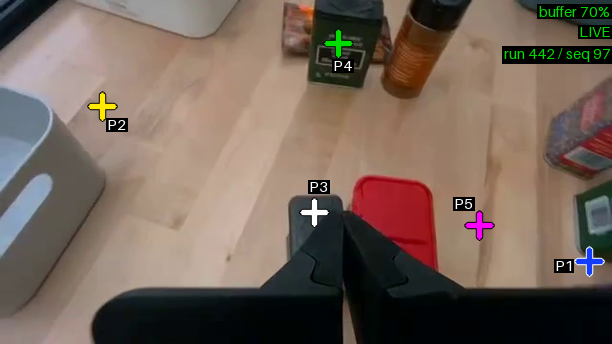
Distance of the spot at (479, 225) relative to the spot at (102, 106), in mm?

From the spot at (102, 106) to the spot at (479, 225) it is 356mm.

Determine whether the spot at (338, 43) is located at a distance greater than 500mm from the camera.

no

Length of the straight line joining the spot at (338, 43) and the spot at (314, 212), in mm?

A straight line from the spot at (338, 43) to the spot at (314, 212) would be 170mm long.

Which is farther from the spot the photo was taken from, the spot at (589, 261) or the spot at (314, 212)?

Between the spot at (589, 261) and the spot at (314, 212), the more distant from the lens is the spot at (589, 261).

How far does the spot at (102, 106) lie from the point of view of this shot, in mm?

As far as I can tell, the spot at (102, 106) is 288mm from the camera.

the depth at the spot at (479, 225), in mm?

The estimated depth of the spot at (479, 225) from the camera is 263mm.

